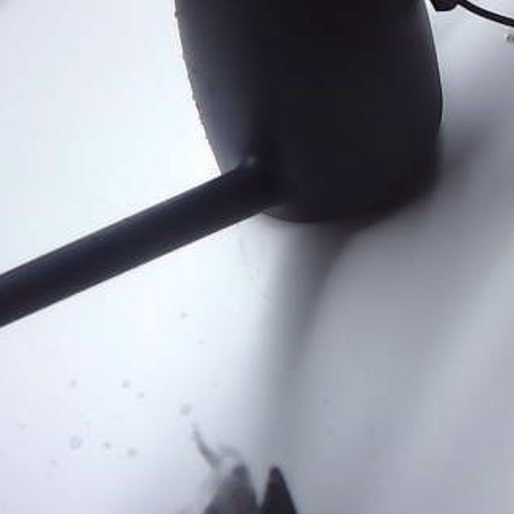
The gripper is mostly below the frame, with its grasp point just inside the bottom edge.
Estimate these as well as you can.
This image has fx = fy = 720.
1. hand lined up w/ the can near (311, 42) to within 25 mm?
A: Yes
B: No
A
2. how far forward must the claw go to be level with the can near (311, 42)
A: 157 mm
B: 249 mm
B
